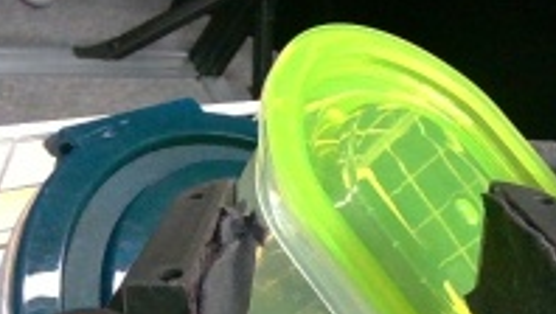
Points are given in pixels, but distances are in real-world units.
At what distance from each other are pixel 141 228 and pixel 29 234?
0.029m

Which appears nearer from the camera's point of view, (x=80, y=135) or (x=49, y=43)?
(x=80, y=135)

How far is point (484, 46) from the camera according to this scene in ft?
3.909

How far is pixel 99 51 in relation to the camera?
1.534m

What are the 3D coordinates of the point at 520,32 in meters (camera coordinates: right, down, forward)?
(0.455, -0.232, 1.140)

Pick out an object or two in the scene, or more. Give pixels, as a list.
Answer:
- green-lidded tub [372,253]

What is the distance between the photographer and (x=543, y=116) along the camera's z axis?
1.129 metres

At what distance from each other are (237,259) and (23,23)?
5.218 ft

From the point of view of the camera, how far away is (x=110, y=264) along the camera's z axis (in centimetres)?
14.9

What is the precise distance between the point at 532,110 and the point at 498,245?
3.750 ft

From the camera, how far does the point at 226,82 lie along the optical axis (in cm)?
174.0

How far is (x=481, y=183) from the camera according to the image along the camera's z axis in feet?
0.543

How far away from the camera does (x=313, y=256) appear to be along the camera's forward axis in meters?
0.088

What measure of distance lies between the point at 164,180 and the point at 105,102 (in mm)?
1360

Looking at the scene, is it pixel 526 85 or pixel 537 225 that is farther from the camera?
pixel 526 85

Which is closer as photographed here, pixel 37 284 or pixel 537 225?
pixel 537 225

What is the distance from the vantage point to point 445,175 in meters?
0.165

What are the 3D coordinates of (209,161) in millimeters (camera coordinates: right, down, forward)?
(-21, 2, 191)
